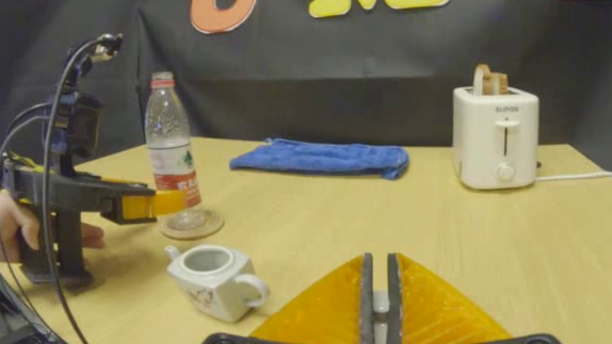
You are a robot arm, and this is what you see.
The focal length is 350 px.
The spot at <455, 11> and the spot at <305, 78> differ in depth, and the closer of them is the spot at <455, 11>.
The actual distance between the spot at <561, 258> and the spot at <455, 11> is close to 0.575 metres.
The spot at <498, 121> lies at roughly 0.418 metres from the camera.
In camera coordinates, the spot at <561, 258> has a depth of 0.264 metres.
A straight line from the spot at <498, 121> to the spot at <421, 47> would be 0.316 metres long.
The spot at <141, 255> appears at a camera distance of 0.378 metres.
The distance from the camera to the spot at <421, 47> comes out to 0.640 metres.
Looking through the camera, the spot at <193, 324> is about 0.261 metres away.
